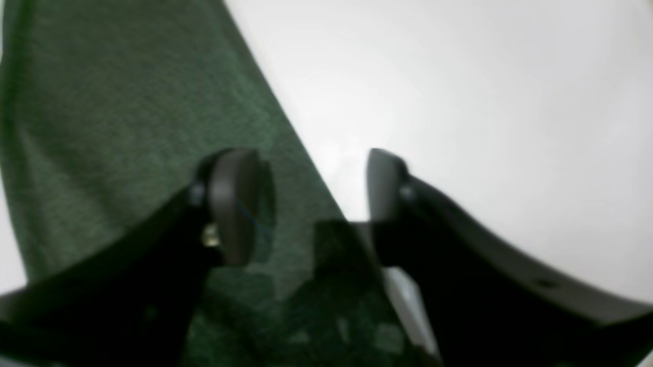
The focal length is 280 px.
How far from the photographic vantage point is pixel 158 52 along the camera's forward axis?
12.8 centimetres

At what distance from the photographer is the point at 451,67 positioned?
13.1cm

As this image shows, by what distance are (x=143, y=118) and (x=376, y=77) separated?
0.359ft

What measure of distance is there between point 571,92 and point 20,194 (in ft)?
0.833

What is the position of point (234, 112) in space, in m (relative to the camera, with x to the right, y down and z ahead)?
(-0.040, -0.032, 0.123)

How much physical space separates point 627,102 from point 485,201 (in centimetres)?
8.0

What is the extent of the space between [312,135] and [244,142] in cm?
3.1

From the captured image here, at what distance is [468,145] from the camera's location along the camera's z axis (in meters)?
0.126

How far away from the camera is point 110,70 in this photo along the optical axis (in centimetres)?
12.9

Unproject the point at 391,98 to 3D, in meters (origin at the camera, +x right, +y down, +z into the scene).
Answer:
(0.031, -0.040, 0.131)

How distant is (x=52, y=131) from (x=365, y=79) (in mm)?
147

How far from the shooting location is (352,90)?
0.435ft

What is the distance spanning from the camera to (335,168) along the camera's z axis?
12.6 centimetres

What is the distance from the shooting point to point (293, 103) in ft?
0.437

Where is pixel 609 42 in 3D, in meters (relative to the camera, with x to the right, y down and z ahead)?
(0.132, -0.066, 0.127)

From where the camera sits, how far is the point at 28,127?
0.126 m

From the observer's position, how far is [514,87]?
128 millimetres

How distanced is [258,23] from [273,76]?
0.099 feet
